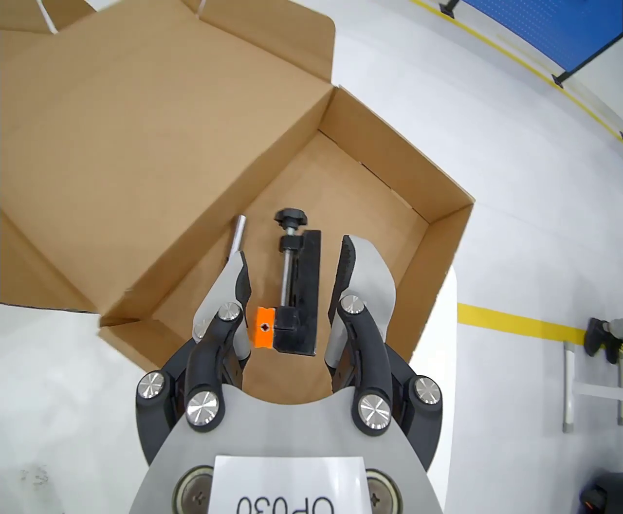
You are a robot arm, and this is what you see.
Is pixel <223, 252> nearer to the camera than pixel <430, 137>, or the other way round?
pixel <223, 252>
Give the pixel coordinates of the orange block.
<264, 328>
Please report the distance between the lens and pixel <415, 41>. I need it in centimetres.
147.0
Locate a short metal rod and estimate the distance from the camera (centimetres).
<238, 233>, 23.5 cm
